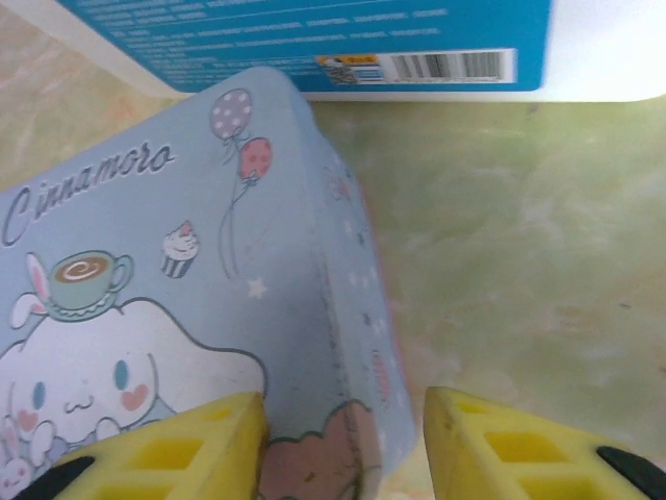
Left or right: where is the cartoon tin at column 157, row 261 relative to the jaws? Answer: left
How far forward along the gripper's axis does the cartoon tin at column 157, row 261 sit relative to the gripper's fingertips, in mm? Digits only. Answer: 42
